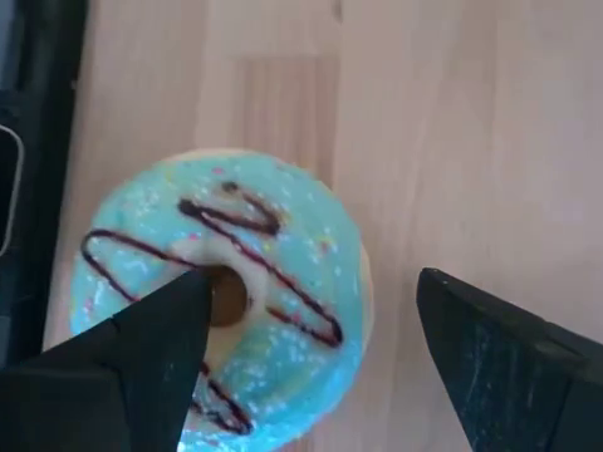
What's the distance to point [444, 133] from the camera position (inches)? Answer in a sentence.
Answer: Seen from the camera, point [444, 133] lies at a depth of 4.8 in.
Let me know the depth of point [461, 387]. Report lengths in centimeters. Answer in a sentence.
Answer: Point [461, 387] lies at roughly 8.6 cm from the camera.
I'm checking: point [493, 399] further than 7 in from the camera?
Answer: No.
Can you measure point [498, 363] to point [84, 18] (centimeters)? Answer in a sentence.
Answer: The real-world distance between point [498, 363] and point [84, 18] is approximately 16.1 cm.
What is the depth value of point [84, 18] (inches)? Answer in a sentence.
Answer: The camera sees point [84, 18] at a depth of 5.4 in.
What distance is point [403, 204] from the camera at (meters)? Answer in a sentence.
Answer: In this image, the depth of point [403, 204] is roughly 0.120 m.
